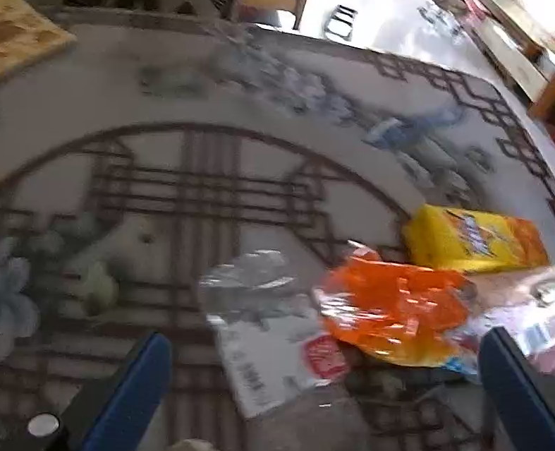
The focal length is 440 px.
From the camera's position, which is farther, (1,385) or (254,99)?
(254,99)

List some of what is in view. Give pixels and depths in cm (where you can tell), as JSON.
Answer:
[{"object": "patterned table", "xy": [63, 197], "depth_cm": 32.1}, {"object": "clear plastic bottle", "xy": [288, 359]}, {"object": "yellow-orange packet", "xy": [472, 239], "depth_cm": 33.5}]

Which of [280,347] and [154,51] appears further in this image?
[154,51]

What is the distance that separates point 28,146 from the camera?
13.59 inches

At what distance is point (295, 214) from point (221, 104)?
0.511 feet

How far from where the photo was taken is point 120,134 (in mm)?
379

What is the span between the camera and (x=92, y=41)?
46.9 centimetres

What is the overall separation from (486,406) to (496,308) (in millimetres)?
77

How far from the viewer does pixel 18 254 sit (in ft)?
0.92

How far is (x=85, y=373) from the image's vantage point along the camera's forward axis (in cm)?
24.3

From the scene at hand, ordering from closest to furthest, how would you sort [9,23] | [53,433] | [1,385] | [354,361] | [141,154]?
1. [53,433]
2. [1,385]
3. [354,361]
4. [141,154]
5. [9,23]

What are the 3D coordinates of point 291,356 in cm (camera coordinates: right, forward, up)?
(0.7, 22.7, -7.1)

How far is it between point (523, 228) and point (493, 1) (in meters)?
3.26

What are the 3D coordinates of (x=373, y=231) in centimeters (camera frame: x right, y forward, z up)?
(8.3, 37.1, -0.6)

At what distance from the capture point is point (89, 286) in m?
0.28

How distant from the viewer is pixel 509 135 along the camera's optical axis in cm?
54.8

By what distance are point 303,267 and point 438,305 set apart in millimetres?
109

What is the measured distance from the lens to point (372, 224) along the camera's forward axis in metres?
0.38
